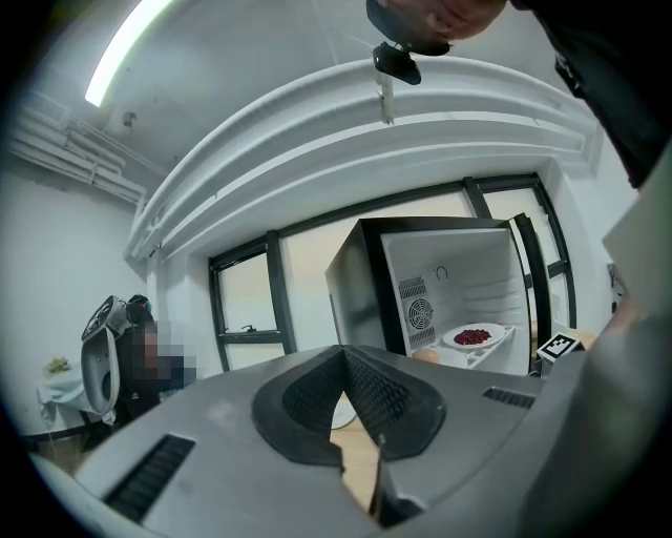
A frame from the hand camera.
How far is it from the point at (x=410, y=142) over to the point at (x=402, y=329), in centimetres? About 117.5 centimetres
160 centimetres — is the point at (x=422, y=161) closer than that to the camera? Yes
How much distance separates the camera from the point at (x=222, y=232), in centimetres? About 115.1 centimetres
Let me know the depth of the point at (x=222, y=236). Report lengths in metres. About 1.204 metres
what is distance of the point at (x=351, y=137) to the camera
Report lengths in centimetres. About 78.6 centimetres
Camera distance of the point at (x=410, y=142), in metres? About 0.818 metres
